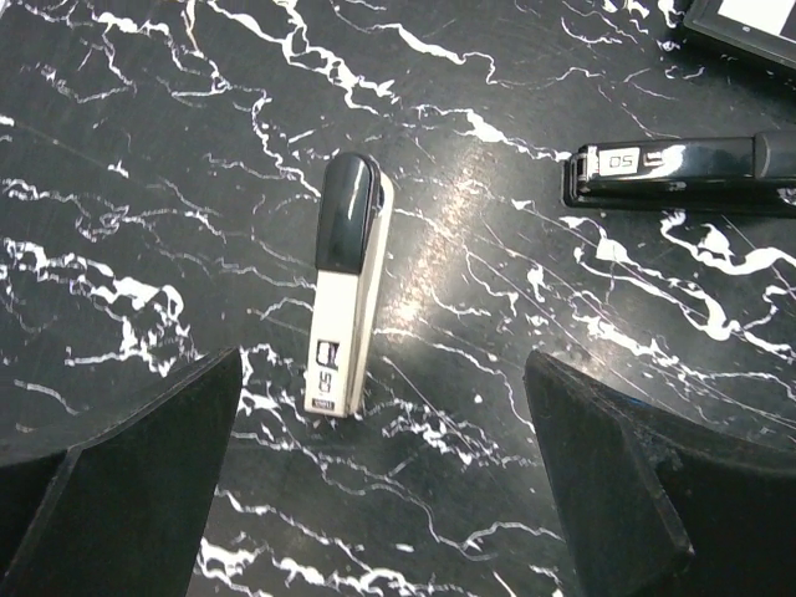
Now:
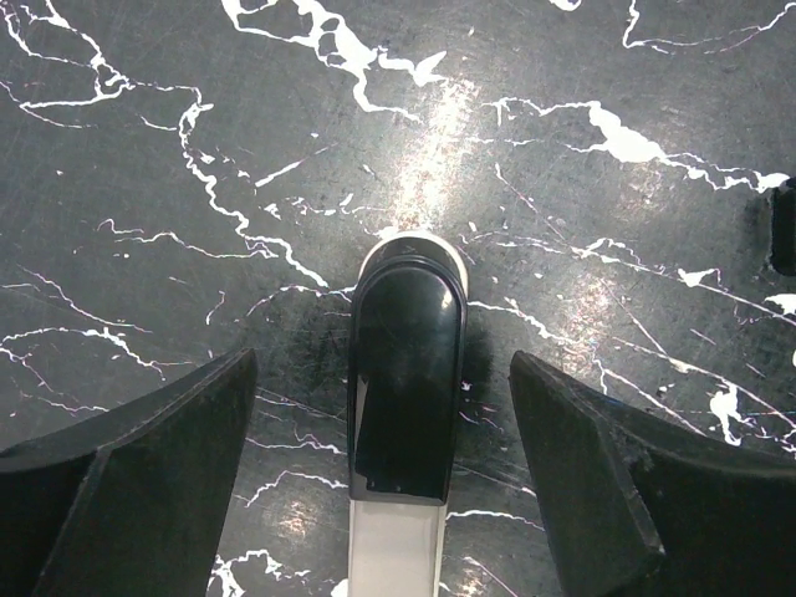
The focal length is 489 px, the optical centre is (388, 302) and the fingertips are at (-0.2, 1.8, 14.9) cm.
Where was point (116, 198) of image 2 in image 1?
[214, 143]
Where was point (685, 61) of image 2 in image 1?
[518, 92]
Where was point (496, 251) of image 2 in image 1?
[413, 183]
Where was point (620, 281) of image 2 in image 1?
[479, 204]
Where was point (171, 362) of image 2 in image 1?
[230, 233]
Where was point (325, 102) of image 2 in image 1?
[329, 102]
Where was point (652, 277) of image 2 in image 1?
[497, 203]
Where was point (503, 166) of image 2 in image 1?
[419, 139]
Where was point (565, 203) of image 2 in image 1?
[451, 161]
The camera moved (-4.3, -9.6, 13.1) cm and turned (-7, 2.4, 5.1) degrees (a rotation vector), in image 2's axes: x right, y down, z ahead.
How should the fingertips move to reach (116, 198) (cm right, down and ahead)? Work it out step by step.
In image 1: (214, 143)
Lens distortion: small
With the camera's turn undone = (214, 143) rotated by (7, -2.4, -5.1) degrees = (164, 89)
Disparity in y = 89 - 198 = -109 px
Pixels from centre = 89 - 302 = -213 px
Depth = (focal length * move down - pixels from centre * move ahead) / disparity = (489 * (-9.6) - (-213) * 13.1) / (-109) = (-4694.4 - (-2790.3)) / (-109) = -1904.1 / (-109) = 17.5 cm
Right of the camera = (x - centre x) * depth / focal length = (116 - 388) * 17.5 / 489 = -9.7 cm
Down from the camera = (y - centre y) * depth / focal length = (198 - 302) * 17.5 / 489 = -3.7 cm
From the fingertips = (right, down, depth) - fingertips = (-9.7, -3.7, 17.5) - (-0.2, 1.8, 14.9) = (-9.5, -5.5, 2.6) cm
Between the fingers? no
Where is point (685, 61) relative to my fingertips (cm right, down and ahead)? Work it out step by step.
In image 1: (518, 92)
Lens distortion: small
With the camera's turn undone = (518, 92) rotated by (7, -2.4, -5.1) degrees = (481, 9)
Disparity in x = 481 - 685 = -204 px
Pixels from centre = 481 - 388 = 93 px
Depth = (focal length * move right - pixels from centre * move ahead) / disparity = (489 * (-4.3) - 93 * 13.1) / (-204) = (-2102.7 - 1218.3) / (-204) = -3321 / (-204) = 16.3 cm
Right of the camera ~ 10.1 cm
Down from the camera ~ -8.2 cm
From the fingertips = (right, down, depth) - fingertips = (10.1, -8.2, 16.3) - (-0.2, 1.8, 14.9) = (10.3, -10.0, 1.4) cm
Between the fingers? no
